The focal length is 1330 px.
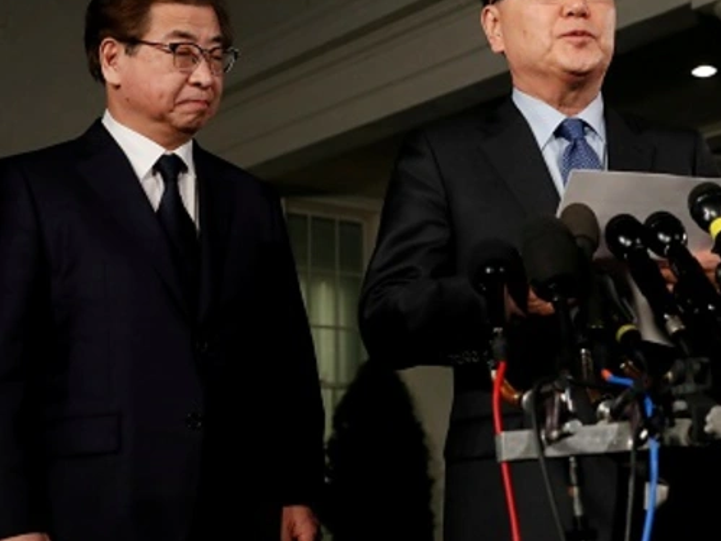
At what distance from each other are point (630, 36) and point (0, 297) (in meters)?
5.48

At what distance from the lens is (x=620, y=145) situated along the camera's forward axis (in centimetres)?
203

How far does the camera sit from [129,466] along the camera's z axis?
2.16 metres

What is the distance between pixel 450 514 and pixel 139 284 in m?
0.71

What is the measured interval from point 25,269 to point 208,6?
56cm

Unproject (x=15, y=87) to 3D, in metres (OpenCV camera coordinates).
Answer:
(-2.54, -1.35, 10.05)

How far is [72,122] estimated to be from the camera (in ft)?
33.7

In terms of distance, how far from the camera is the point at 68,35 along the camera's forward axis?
10.3 m

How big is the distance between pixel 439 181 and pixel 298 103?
7616 millimetres

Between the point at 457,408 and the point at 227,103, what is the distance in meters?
8.55

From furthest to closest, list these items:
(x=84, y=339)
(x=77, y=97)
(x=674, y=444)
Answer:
1. (x=77, y=97)
2. (x=84, y=339)
3. (x=674, y=444)

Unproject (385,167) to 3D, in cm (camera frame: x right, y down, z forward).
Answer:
(19, -81, 1051)

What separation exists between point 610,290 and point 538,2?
0.60 meters

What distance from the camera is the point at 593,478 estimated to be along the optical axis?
5.51 feet

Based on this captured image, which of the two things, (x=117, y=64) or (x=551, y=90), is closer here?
(x=551, y=90)

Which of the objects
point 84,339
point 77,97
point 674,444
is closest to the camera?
point 674,444

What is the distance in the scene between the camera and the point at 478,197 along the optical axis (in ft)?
6.41

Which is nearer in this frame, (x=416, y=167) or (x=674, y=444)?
(x=674, y=444)

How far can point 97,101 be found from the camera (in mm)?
10445

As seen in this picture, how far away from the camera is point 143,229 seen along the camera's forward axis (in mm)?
2304

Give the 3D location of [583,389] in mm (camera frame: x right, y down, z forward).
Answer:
(247, 133, 1474)

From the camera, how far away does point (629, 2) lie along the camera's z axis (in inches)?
274

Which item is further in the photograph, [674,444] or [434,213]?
[434,213]
